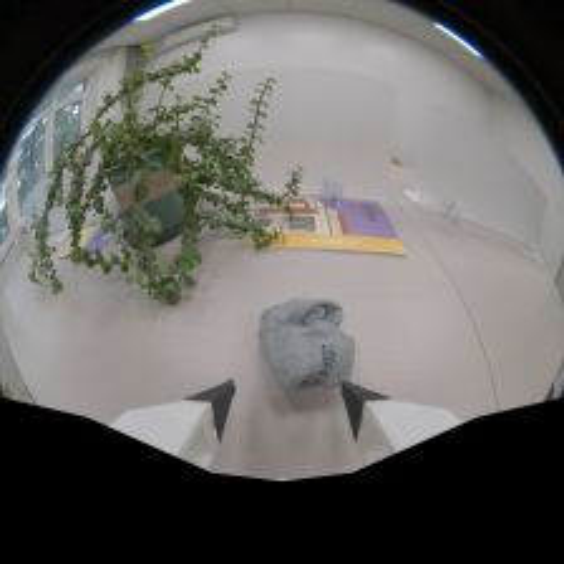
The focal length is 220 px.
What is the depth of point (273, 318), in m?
0.19
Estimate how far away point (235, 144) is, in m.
0.27
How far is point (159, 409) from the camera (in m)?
0.08
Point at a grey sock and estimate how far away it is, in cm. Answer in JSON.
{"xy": [303, 341], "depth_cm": 16.7}
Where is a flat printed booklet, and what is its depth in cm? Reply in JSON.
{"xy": [341, 227], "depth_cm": 37.2}
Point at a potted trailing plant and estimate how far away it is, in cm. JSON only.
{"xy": [152, 202], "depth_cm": 29.9}
